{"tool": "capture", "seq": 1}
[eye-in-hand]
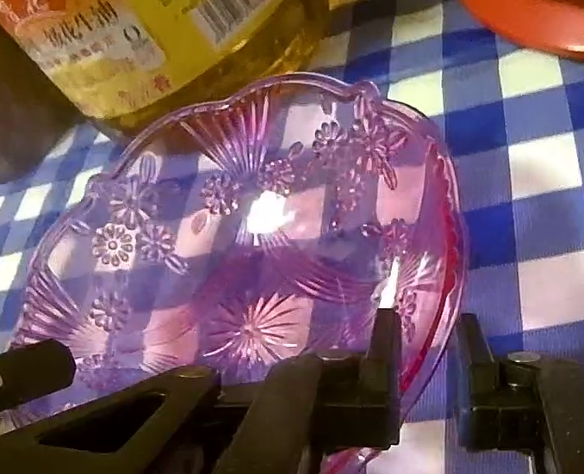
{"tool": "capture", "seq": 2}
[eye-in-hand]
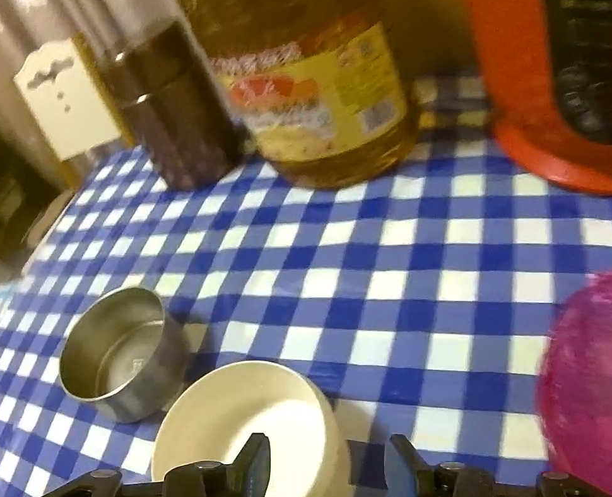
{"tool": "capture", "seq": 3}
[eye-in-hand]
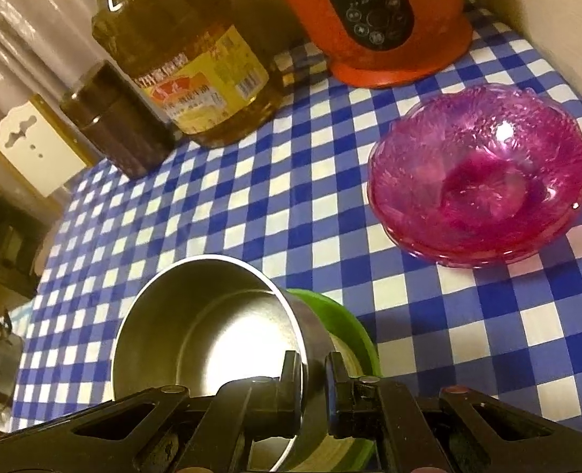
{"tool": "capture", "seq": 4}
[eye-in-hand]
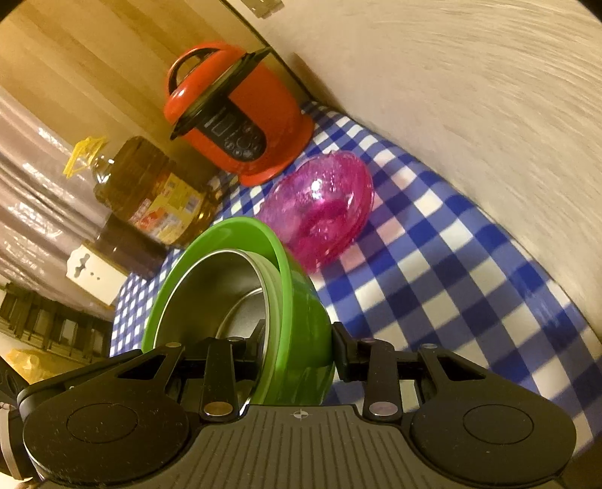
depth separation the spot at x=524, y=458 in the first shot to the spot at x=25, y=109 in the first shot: 26 centimetres.
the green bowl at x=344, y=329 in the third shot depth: 22 centimetres.
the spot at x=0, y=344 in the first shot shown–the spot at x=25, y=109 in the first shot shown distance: 18 centimetres.
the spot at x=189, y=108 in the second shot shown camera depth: 51 centimetres.
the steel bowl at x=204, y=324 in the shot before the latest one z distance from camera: 20 centimetres.
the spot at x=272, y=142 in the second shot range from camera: 43 centimetres.
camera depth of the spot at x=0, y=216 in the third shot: 203 centimetres.
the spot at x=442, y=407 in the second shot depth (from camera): 27 centimetres.
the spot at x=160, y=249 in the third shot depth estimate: 51 centimetres.
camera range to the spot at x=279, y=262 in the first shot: 22 centimetres.
